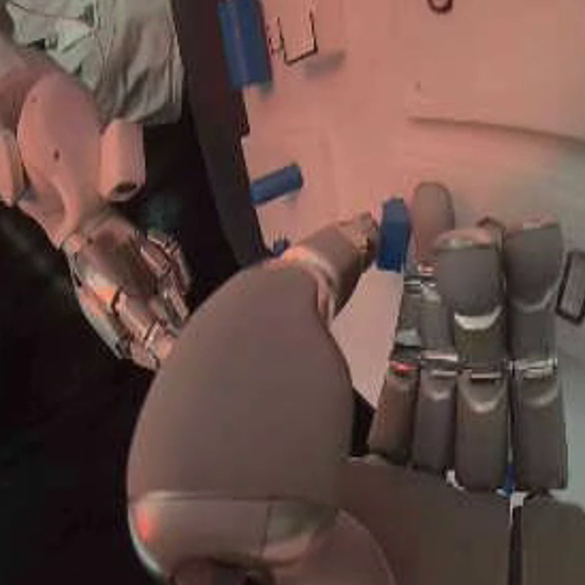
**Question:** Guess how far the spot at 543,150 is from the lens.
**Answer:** 2.6in

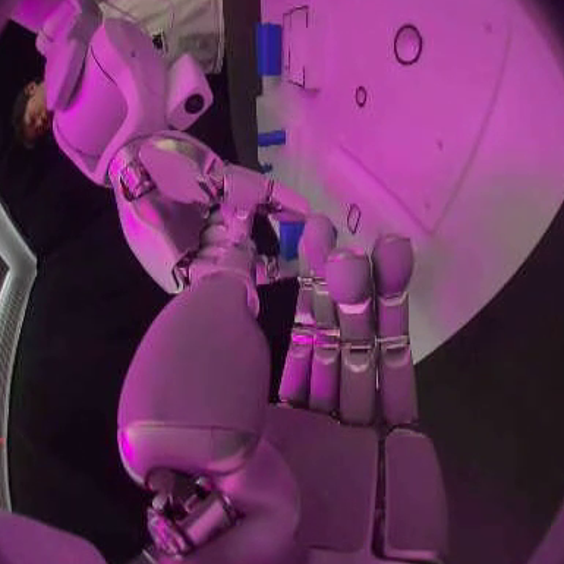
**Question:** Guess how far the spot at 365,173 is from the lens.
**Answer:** 5.4in

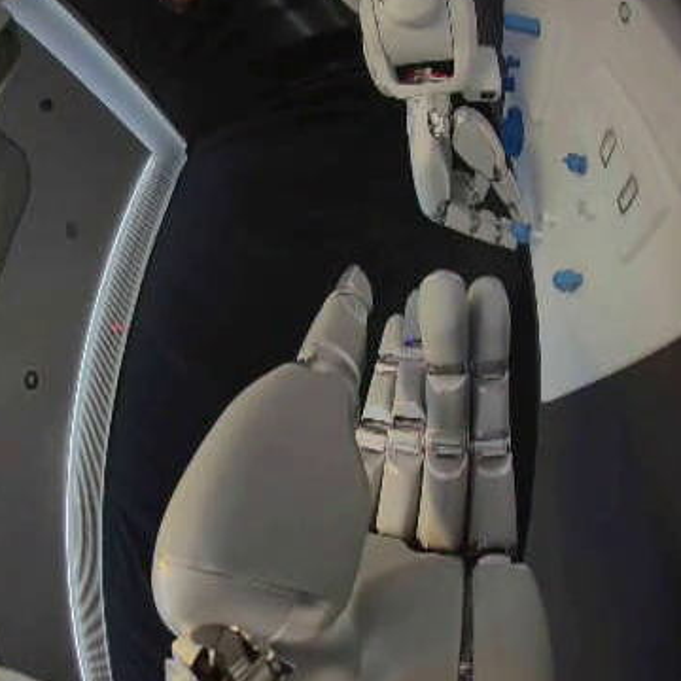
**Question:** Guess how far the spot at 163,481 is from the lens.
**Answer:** 30.3in

